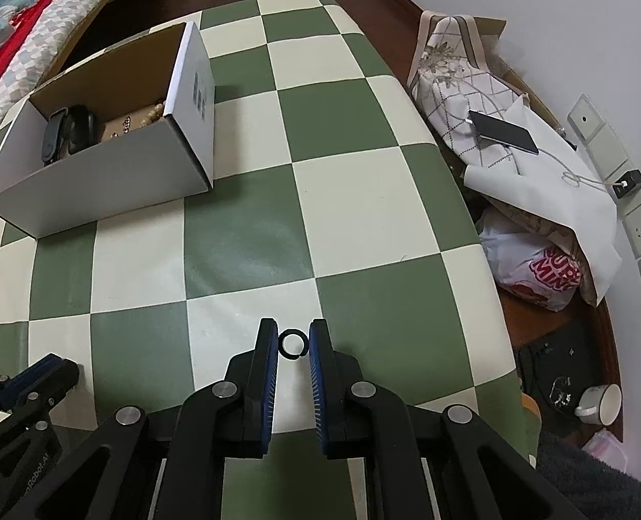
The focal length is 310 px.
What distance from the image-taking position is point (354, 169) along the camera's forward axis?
0.655 feet

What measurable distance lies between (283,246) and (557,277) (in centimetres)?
51.7

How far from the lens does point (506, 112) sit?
542 millimetres

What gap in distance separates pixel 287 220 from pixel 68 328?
0.570ft

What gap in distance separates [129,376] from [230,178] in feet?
0.479

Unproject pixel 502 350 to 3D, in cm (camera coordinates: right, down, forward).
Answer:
(10.8, 5.3, 15.8)

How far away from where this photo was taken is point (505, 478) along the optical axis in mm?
47

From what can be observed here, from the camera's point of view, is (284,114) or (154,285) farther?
(284,114)

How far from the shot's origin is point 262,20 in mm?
279

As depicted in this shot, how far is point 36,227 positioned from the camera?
0.175 meters

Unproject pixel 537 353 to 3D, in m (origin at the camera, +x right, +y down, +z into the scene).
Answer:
(0.473, 0.203, 0.539)

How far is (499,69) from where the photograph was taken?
0.601m

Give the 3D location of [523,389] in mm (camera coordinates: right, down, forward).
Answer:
(429, 271, 516)

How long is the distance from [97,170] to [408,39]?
122.6 centimetres

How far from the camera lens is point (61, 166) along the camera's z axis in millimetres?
132

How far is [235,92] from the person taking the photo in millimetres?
231

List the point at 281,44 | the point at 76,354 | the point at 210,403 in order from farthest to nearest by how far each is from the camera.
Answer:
the point at 281,44 > the point at 76,354 > the point at 210,403

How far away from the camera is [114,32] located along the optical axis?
3.719ft

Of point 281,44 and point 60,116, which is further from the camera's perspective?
point 281,44

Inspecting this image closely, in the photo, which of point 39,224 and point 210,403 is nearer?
point 210,403

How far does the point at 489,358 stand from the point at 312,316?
10.6cm

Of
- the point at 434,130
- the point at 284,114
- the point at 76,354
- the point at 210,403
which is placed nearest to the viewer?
the point at 210,403

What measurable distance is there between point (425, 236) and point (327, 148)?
0.088m
